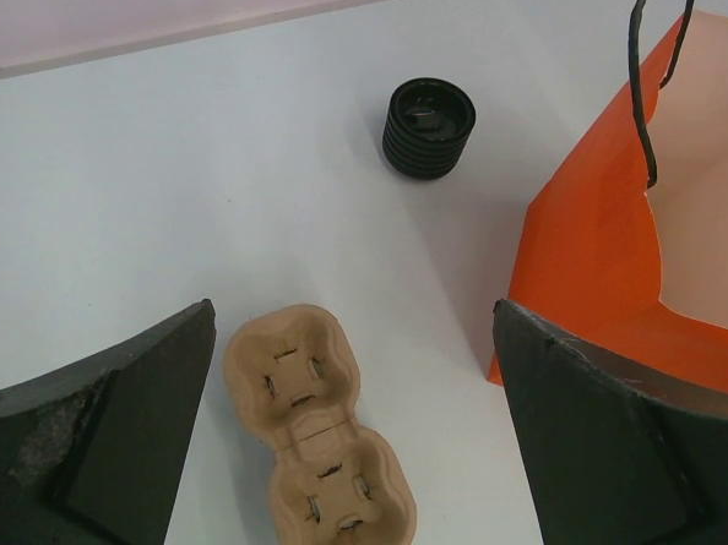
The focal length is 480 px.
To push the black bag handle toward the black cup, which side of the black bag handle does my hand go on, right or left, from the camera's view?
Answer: right
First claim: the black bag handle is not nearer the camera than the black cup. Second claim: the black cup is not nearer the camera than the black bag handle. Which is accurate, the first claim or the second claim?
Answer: the second claim
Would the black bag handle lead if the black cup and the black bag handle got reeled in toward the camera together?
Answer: yes
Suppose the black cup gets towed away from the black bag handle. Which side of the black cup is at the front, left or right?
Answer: left
